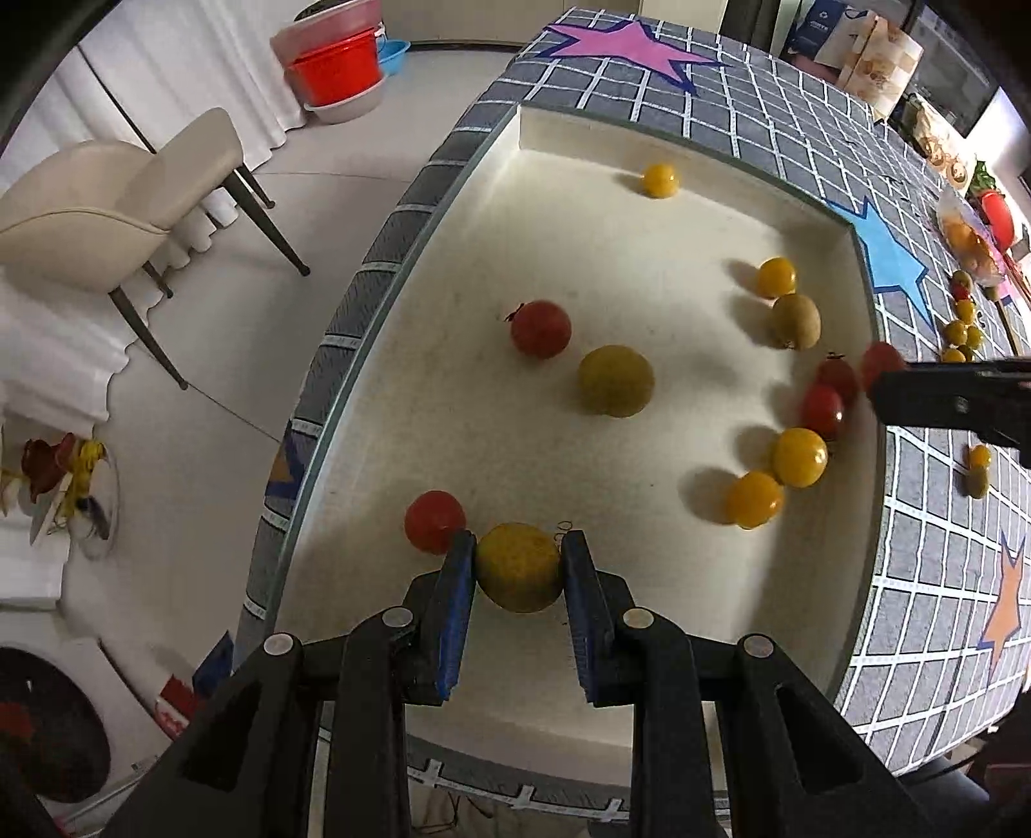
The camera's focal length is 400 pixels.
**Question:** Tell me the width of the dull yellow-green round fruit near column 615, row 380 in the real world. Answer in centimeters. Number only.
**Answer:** 2.7

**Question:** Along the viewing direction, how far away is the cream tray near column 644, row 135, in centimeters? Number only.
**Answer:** 15.6

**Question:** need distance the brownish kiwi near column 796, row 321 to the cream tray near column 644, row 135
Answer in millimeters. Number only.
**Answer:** 123

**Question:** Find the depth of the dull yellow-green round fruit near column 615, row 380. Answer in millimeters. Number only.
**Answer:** 127

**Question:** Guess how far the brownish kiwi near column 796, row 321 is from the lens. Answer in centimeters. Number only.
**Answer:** 13.6

